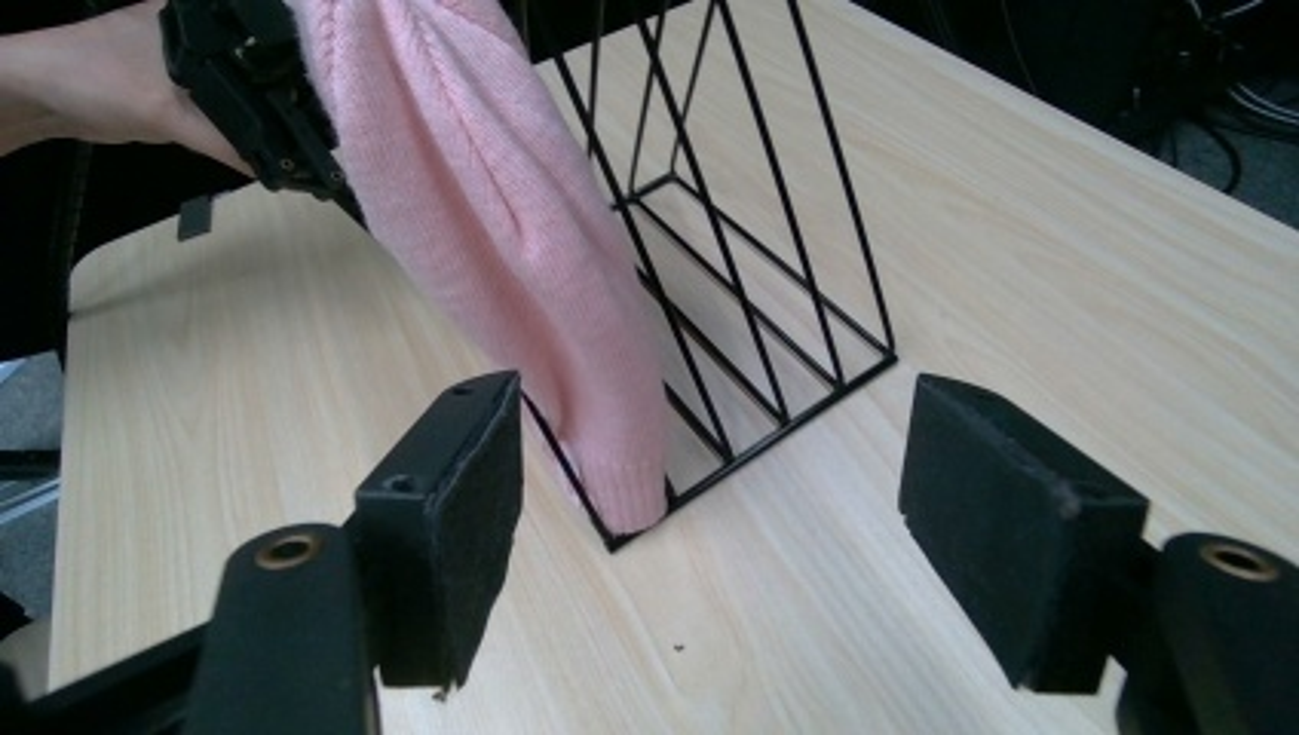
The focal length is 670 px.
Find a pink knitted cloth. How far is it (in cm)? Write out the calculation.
Pixel: (488, 215)
Endpoints: (423, 288), (599, 194)
Apparent span = √((599 - 423)² + (288 - 194)²) = 200 px
Physical span ≈ 5.9 cm
Depth = focal length · physical span / apparent span = 670 · 5.9 / 200 = 19.8 cm
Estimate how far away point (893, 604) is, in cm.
25.1
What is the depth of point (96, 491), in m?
0.336
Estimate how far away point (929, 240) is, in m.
0.362
